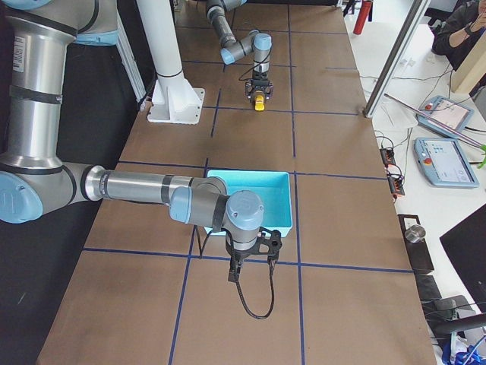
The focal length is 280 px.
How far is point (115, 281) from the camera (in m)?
0.97
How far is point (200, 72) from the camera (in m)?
1.65
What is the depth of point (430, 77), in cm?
181.2
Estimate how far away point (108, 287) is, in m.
0.96
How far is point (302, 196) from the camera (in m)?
1.17
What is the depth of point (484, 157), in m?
1.38
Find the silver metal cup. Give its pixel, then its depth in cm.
(413, 233), 108.3 cm
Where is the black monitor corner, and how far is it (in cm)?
(465, 242), 89.8 cm
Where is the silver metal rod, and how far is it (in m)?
(437, 121), 1.501 m
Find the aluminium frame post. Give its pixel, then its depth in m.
(418, 11), 1.016 m
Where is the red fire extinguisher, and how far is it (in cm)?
(358, 28), 208.9 cm
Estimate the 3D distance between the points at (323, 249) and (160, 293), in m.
0.60
